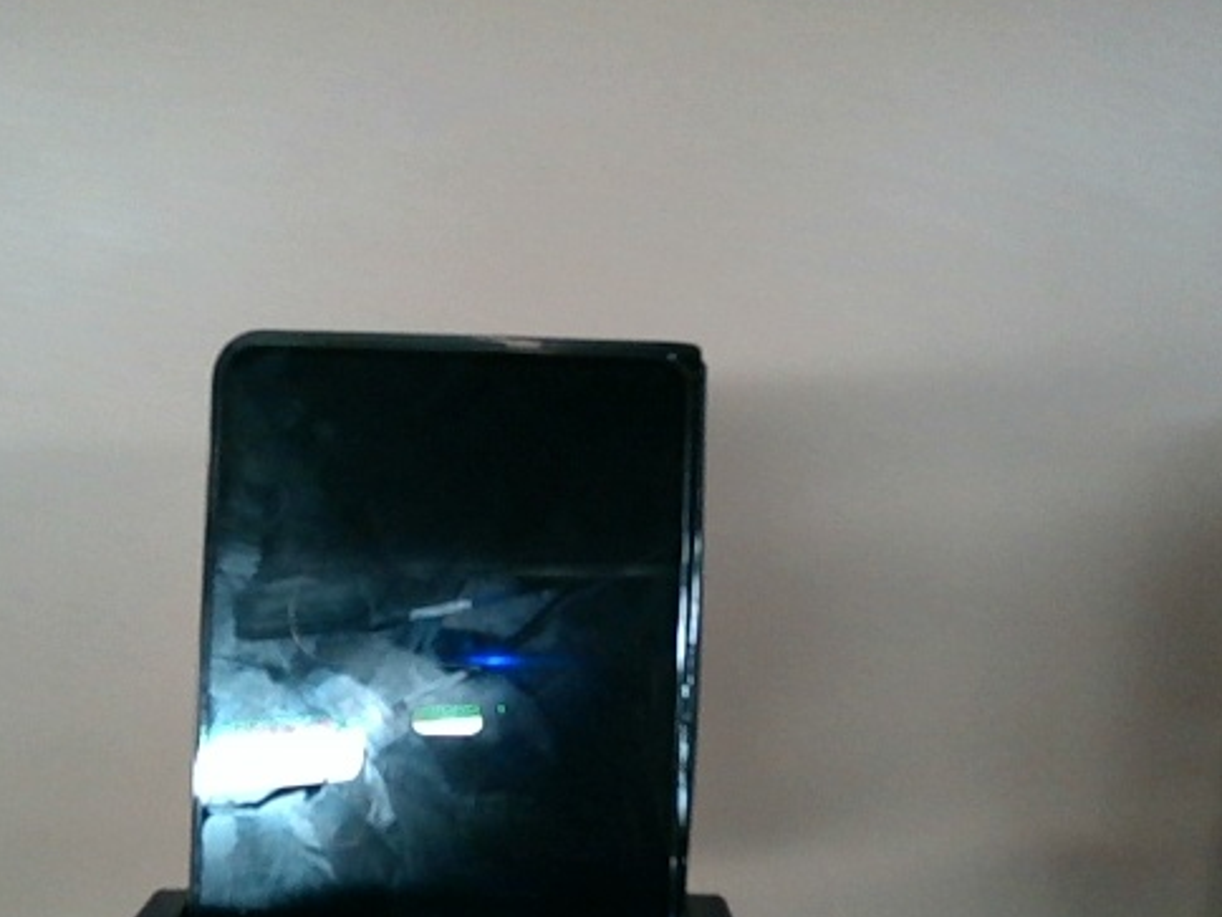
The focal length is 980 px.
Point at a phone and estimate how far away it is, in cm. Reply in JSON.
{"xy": [445, 731], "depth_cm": 14.2}
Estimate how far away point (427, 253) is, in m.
0.302
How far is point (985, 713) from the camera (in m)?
0.353
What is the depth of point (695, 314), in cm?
31.2
